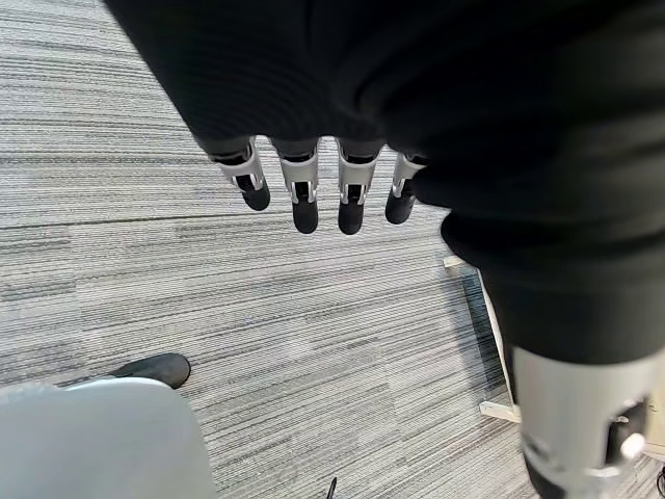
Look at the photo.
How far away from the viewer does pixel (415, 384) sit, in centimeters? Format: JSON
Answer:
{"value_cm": 72.6}
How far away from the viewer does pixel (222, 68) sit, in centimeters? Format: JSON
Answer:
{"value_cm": 6.6}
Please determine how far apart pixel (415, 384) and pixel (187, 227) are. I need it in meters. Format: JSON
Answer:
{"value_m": 0.580}
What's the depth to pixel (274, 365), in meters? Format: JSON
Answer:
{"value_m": 0.625}
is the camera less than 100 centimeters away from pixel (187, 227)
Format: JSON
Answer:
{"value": true}
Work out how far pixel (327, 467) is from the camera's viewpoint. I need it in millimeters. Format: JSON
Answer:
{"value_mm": 622}
